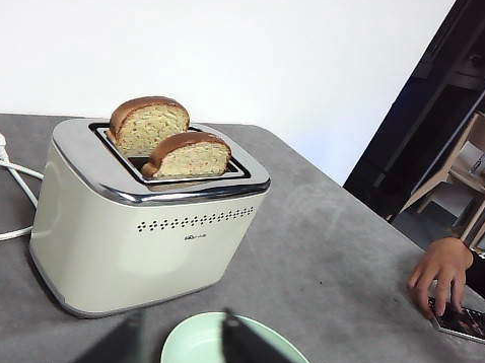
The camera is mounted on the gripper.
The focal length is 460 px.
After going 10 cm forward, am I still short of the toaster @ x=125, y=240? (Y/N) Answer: Y
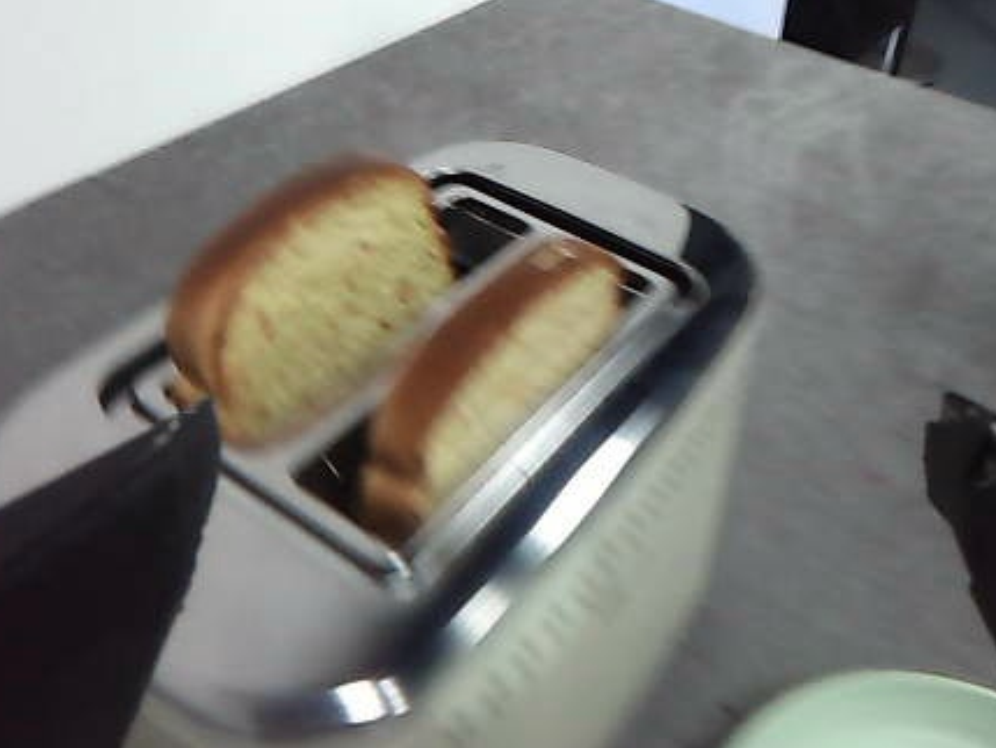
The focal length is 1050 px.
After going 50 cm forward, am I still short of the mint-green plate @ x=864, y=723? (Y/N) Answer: N
